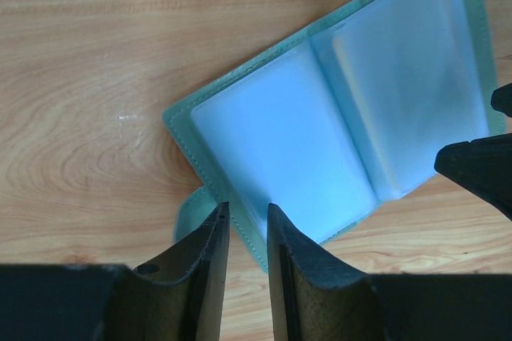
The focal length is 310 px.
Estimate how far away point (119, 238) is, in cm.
15.3
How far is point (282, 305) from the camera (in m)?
0.07
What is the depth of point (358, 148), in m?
0.15
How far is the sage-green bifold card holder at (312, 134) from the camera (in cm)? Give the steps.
True span: about 18.3 cm
Edge pixels: (178, 215), (489, 33)
Span in the image = sqrt((489 - 178)^2 + (215 - 33)^2) = 360 px
Distance from the camera = focal length * true span / span in the image = 310 * 18.3 / 360 = 15.8 cm
